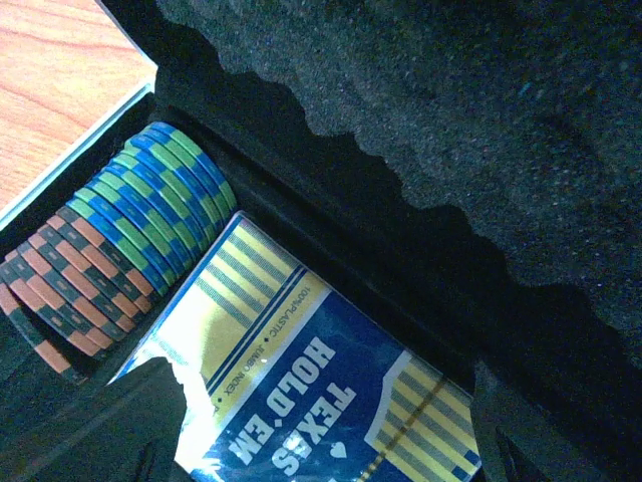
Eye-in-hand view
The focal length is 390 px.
(1) how far away is the spot at pixel <298, 442> from the camera in this shot
Report lengths in centimeters. A rough figure will do. Number only.
Solution: 11
(2) how far away is the poker chips at <121, 231> from the camera in this shot
Report lengths in centimeters. A rough figure will do. Number only.
Solution: 11
(3) how far away is the card deck at <272, 312> from the camera in this shot
Report lengths in centimeters. A rough figure will do. Number only.
Solution: 11
(4) how far away is the spot at pixel <257, 154> from the camera in this shot
Report lengths in centimeters. A rough figure will do. Number only.
Solution: 12
